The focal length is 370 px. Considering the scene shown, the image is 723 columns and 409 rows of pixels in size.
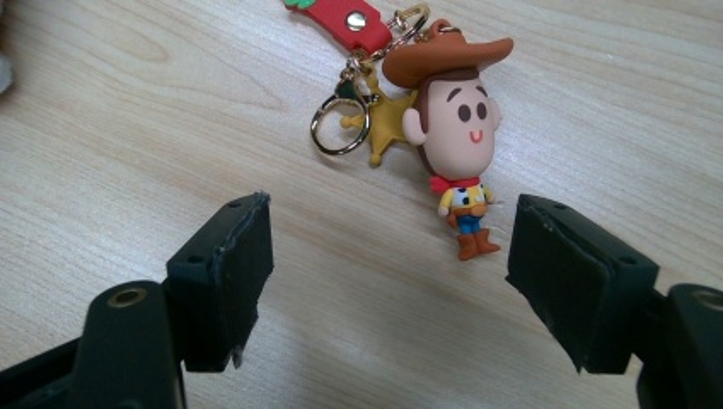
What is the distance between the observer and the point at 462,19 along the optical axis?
14.1 cm

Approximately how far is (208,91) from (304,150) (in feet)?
0.14

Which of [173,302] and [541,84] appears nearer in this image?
[173,302]

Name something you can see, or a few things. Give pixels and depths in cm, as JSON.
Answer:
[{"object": "rivet", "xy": [357, 21], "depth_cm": 13.4}]

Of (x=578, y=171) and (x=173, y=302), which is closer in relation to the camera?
(x=173, y=302)

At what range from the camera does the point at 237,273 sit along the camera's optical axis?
0.251 feet

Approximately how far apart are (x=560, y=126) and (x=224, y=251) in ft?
0.41

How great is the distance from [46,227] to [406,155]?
0.427 ft

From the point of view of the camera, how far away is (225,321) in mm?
69

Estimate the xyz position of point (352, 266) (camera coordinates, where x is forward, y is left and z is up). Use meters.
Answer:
(0.128, 0.003, -0.022)

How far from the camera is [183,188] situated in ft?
0.43

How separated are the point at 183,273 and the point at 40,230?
0.10 m

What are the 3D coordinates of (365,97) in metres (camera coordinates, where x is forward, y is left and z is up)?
(0.127, -0.002, 0.036)

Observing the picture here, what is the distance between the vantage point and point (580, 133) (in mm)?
135

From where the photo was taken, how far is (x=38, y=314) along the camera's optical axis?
126 mm

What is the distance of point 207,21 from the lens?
0.14 metres

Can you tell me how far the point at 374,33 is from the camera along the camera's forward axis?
13.2 centimetres
